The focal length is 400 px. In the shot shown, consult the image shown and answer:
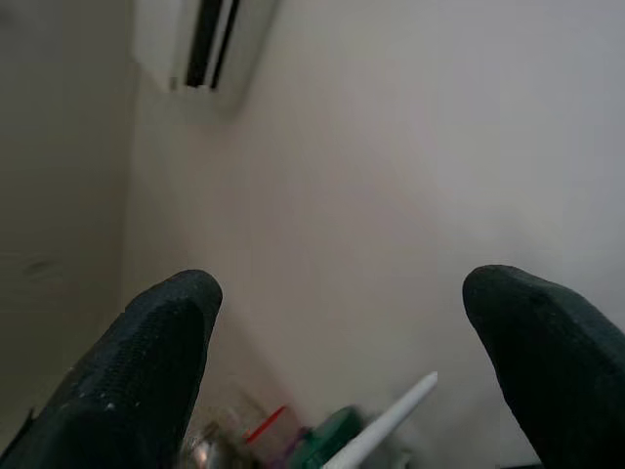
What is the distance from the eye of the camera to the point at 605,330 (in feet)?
0.216

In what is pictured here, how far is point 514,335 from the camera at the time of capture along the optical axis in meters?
0.082

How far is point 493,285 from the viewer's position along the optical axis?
0.300ft

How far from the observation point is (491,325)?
0.294 ft

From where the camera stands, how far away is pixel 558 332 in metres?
0.070

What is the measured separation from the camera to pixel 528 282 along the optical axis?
0.268 feet

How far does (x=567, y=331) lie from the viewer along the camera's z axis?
0.068 meters
